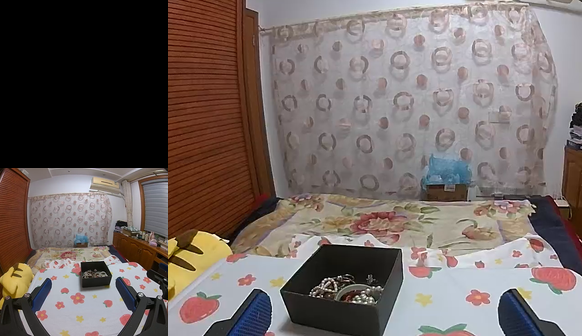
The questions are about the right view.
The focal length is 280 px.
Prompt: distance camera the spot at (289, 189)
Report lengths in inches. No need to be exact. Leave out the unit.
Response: 99

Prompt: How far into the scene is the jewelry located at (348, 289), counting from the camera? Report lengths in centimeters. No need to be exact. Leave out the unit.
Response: 34

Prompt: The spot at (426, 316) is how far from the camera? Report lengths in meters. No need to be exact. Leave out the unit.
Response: 0.31

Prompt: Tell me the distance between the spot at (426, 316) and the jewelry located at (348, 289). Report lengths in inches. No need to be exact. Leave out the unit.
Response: 4

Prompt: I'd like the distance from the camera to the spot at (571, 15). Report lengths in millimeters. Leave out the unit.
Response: 1643

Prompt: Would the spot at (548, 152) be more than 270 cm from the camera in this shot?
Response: no

